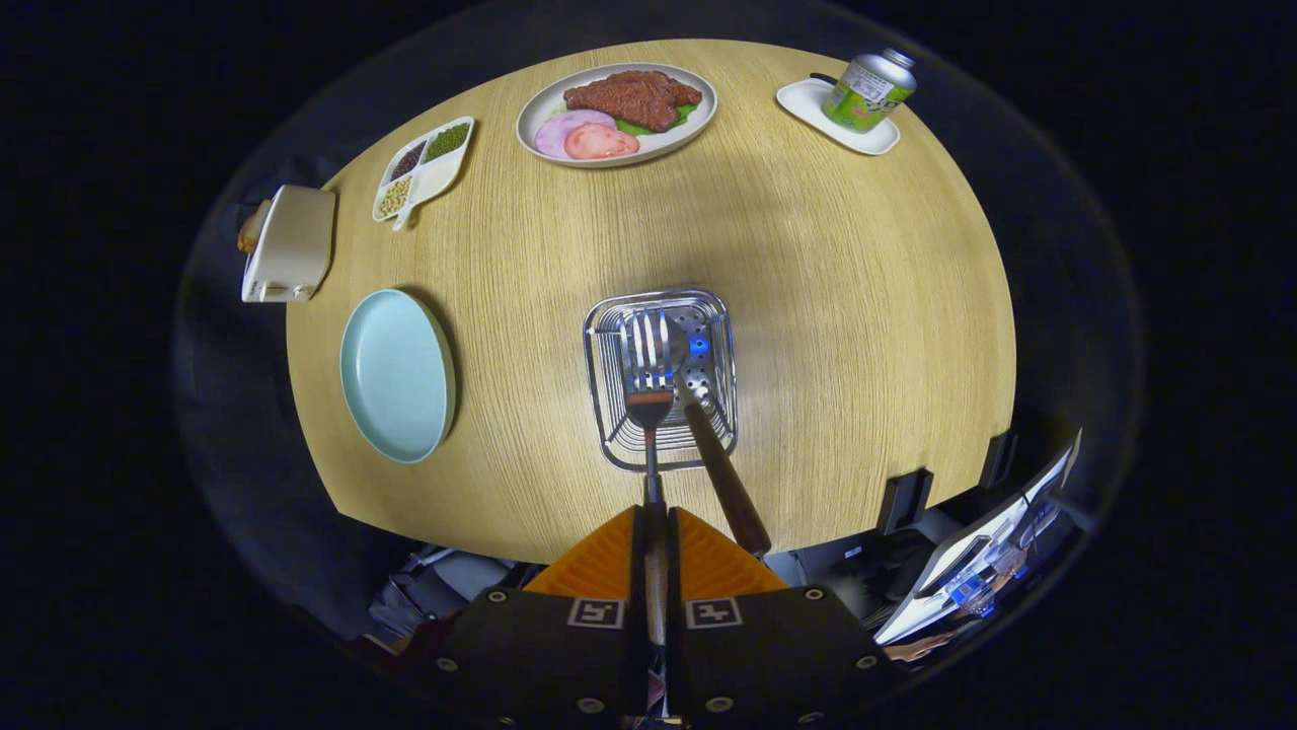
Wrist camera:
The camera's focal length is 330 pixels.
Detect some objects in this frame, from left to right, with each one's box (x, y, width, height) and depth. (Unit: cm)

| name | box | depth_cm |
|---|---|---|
| light blue plate | [340, 289, 116, 174] | 29.4 |
| white divided dish | [373, 117, 102, 112] | 25.3 |
| tomato slice | [563, 124, 77, 35] | 23.1 |
| metal wire basket | [584, 289, 154, 183] | 26.5 |

